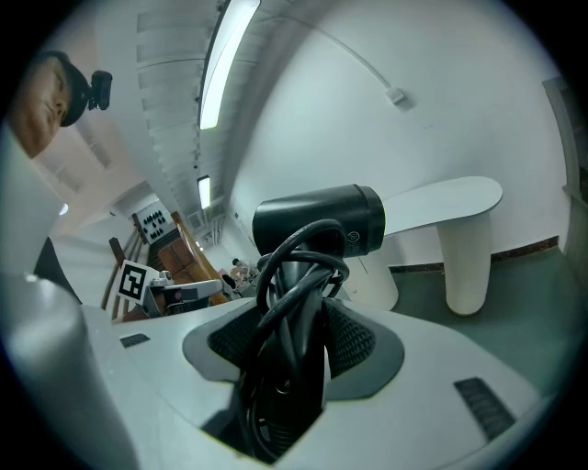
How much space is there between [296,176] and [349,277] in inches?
45.58

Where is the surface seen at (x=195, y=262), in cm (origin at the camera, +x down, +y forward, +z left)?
(16.0, 65.0, 53.4)

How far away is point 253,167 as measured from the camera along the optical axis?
191.8cm

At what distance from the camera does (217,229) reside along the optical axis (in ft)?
15.560

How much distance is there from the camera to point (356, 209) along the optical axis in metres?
0.106

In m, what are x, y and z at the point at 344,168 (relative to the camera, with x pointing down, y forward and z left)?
(-0.538, 1.060, -0.421)

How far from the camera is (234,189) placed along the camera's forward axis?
275.0cm

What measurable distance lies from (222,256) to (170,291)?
19.297ft

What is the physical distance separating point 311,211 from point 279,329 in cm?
8.9

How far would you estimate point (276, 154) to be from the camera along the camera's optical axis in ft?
4.874

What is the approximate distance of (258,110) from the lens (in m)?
1.269

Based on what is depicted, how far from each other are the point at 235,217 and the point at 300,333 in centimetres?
388.8

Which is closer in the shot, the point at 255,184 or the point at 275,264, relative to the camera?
the point at 275,264

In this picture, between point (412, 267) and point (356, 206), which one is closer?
point (356, 206)

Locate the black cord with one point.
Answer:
(296, 276)

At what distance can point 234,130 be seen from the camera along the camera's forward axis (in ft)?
5.687

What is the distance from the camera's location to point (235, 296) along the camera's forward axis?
1.906 meters

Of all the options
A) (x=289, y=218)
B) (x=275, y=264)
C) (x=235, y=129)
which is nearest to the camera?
(x=275, y=264)
